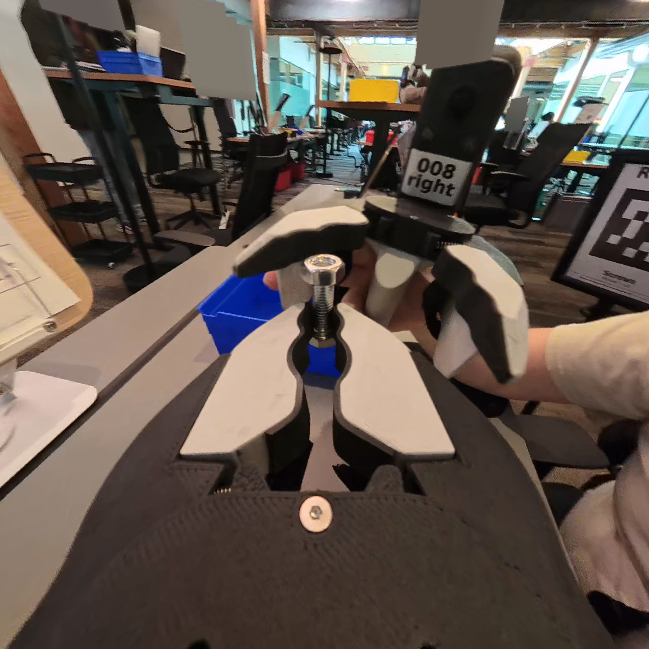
the point at (595, 86) to the framed marker board seen at (615, 228) depth separation	4083 millimeters.
range the nut seen at (322, 342) to the silver hex bolt seen at (322, 280)	33 millimeters.
the silver hex bolt seen at (322, 280) camera depth	112 millimeters.
camera-nearest of the grey table seen at (140, 352) and the nut seen at (322, 342)	The nut.
the point at (201, 396) camera distance	79 millimeters.
